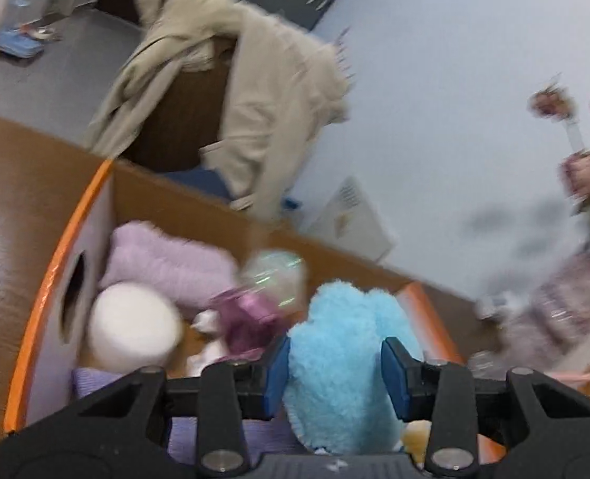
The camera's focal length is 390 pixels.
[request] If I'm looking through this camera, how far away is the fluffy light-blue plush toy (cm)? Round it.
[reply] The fluffy light-blue plush toy appears at a camera distance of 14 cm.
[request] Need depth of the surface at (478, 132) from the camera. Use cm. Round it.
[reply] The surface at (478, 132) is at a depth of 99 cm.
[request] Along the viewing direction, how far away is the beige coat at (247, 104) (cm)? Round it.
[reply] From where the picture was taken, the beige coat at (247, 104) is about 88 cm away.
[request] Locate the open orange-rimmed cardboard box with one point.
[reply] (56, 263)
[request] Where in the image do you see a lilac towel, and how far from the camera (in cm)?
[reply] (162, 262), 28 cm
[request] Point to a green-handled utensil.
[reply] No green-handled utensil in view, so I can't say.
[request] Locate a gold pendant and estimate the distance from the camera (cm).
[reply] This photo doesn't show any gold pendant.
